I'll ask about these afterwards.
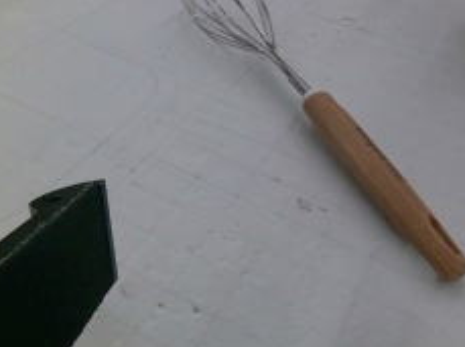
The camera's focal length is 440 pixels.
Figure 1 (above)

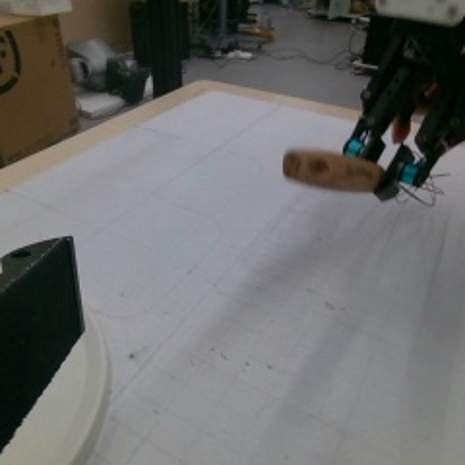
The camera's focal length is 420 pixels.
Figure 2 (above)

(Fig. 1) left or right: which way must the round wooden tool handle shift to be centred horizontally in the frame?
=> left
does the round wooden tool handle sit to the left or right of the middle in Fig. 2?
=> right
